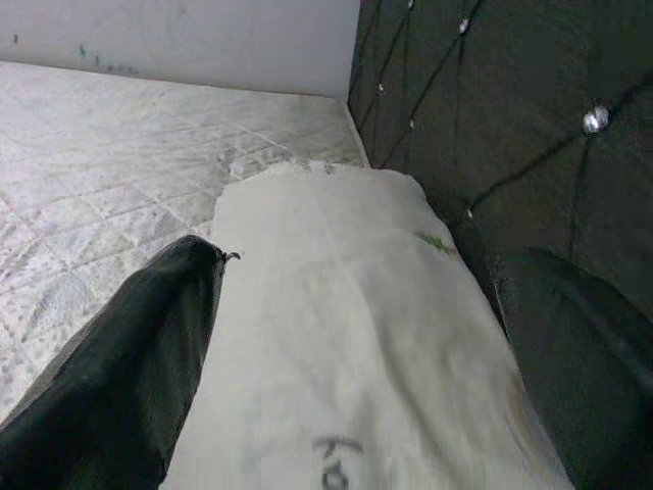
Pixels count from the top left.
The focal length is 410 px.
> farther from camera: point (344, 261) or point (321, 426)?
Point (344, 261)
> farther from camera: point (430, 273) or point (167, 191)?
Point (167, 191)
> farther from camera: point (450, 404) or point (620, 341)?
Point (450, 404)
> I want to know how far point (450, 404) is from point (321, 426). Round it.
About 4 inches
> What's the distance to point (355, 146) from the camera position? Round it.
About 43 inches
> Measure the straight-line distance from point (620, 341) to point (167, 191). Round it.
About 33 inches
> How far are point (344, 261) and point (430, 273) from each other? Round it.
About 3 inches
